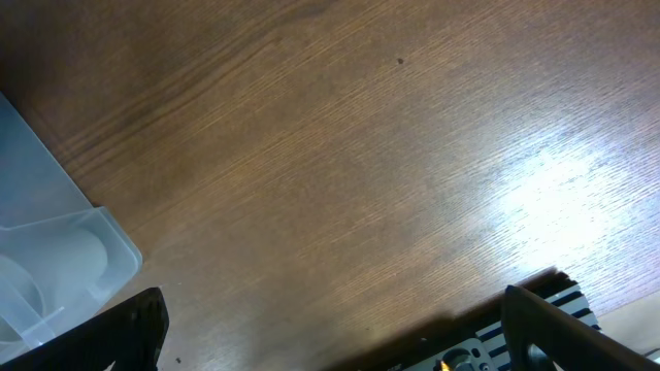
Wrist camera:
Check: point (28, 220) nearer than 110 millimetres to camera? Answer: no
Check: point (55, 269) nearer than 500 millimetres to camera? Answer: yes
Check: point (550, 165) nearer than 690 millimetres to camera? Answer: yes
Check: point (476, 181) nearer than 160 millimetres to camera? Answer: no
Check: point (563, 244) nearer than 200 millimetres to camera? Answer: no
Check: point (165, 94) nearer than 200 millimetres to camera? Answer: no
